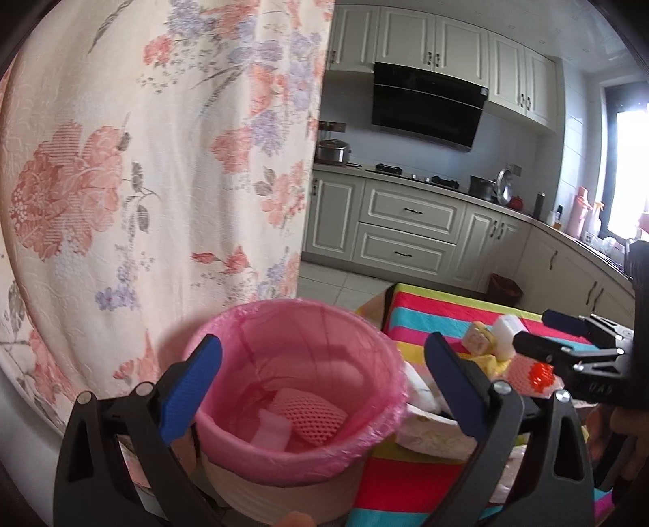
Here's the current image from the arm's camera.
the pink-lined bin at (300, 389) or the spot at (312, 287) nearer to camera the pink-lined bin at (300, 389)
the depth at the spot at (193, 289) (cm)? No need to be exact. 31 cm
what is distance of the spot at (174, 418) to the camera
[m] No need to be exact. 0.06 m
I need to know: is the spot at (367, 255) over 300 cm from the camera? no
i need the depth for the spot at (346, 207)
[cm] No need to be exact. 179 cm
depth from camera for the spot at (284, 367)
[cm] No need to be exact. 40 cm
